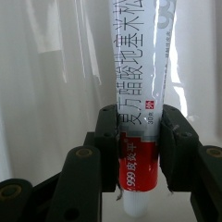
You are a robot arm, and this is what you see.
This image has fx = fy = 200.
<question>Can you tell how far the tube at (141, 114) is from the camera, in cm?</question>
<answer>9.0 centimeters.</answer>
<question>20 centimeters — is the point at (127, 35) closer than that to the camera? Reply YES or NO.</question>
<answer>YES.</answer>
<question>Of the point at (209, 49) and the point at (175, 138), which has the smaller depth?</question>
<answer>The point at (175, 138).</answer>
